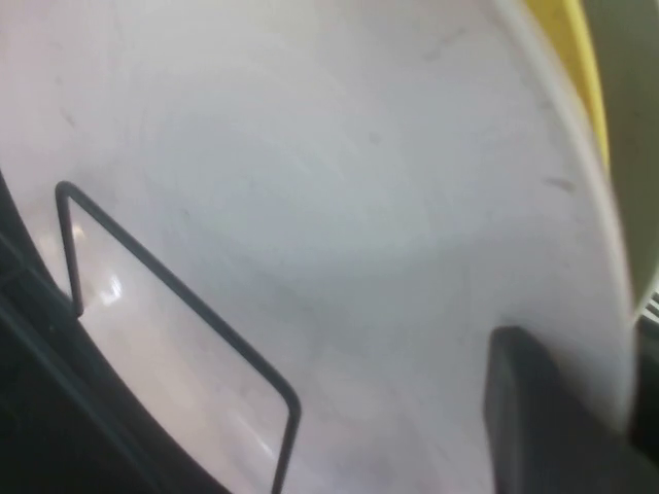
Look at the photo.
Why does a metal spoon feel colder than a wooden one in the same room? Metal conducts heat away from your skin faster than wood does.
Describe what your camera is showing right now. A close-up of a white plate fills most of the view, with a bent dark wire in front of it, a yellow edge and another pale dish behind it, and a blurry dark shape at the lower right.
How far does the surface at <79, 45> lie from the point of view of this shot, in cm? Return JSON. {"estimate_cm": 14.7}
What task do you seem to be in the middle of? Handling plates in a dish rack
